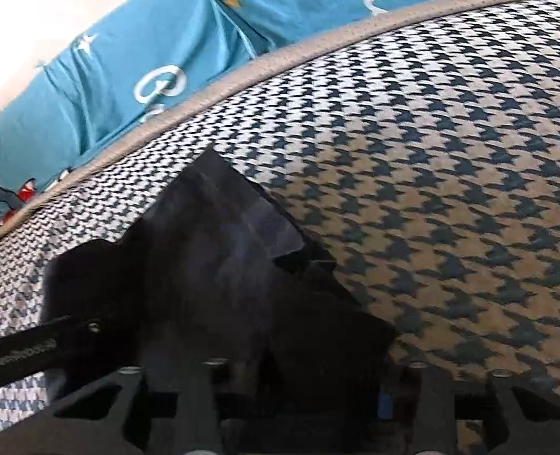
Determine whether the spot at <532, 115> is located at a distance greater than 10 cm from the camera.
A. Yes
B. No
A. Yes
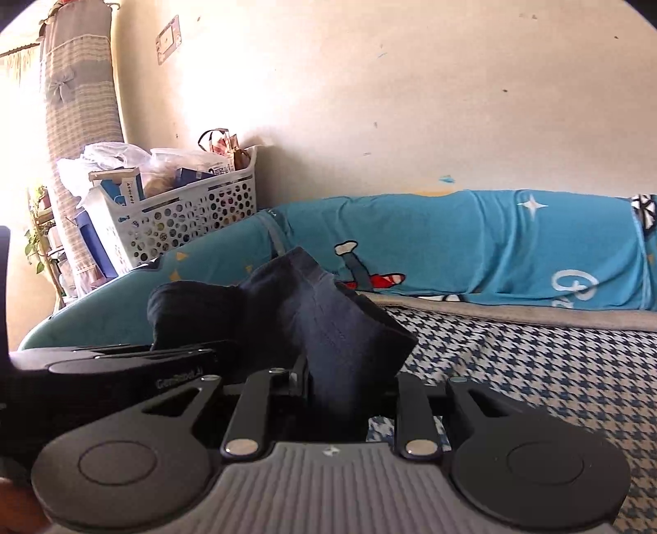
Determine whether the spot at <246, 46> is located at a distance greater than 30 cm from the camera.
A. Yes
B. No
A. Yes
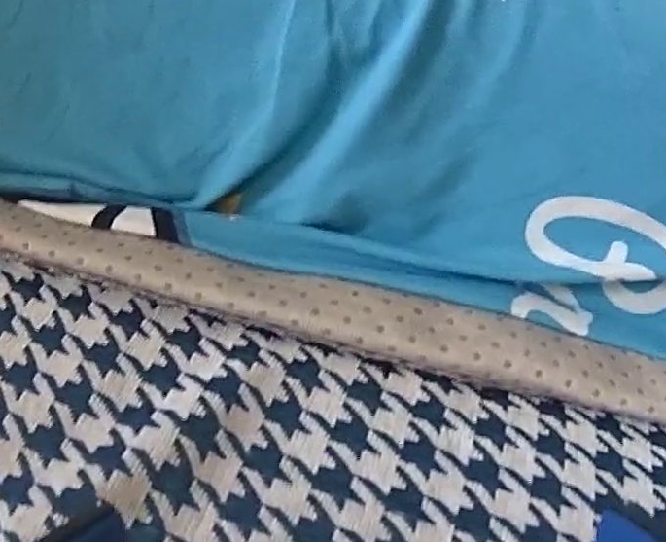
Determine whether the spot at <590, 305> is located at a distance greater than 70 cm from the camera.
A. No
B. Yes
A. No
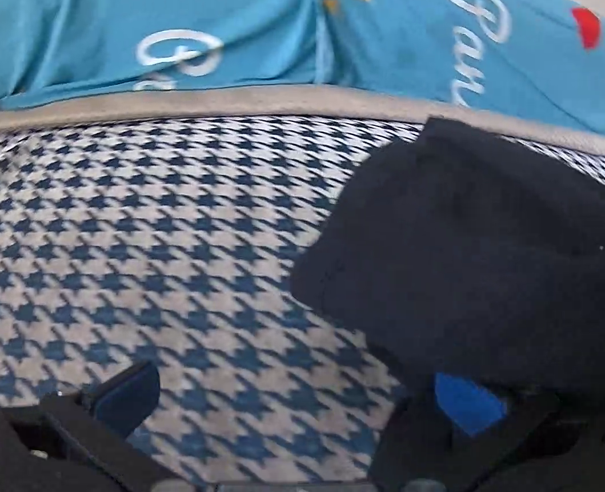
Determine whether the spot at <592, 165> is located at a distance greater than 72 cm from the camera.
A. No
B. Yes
A. No
